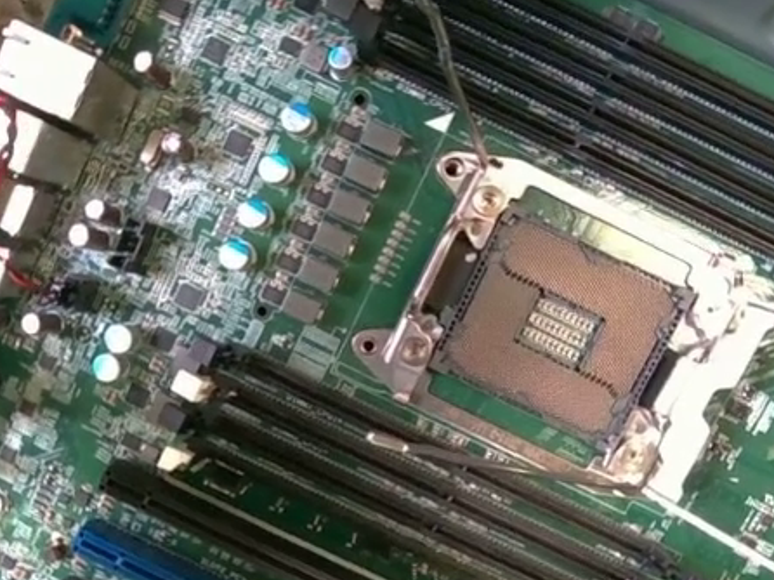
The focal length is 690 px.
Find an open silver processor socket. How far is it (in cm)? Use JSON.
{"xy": [559, 325], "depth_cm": 19.8}
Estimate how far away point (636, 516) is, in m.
0.204
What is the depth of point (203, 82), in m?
0.196
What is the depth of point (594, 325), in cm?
19.8
